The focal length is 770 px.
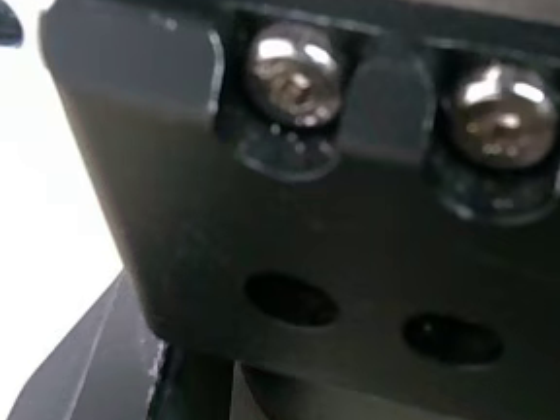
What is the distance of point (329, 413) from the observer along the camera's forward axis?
7.3 cm

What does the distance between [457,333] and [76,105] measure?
1.10 inches

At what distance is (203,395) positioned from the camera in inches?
2.89

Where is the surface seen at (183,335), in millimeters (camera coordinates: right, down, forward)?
(-7, 9, 56)

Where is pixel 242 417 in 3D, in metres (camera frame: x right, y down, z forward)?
(-0.004, 0.024, 0.093)

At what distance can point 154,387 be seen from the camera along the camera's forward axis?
0.209 feet

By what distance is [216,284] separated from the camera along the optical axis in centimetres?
5.1

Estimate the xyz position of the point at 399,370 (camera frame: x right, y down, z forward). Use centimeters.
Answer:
(0.8, 1.1, 5.2)

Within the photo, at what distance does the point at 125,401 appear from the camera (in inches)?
2.48

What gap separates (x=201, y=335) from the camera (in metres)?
0.055

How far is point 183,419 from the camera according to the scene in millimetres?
68

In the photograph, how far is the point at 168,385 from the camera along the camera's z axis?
2.54 inches

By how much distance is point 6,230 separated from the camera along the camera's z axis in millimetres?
113
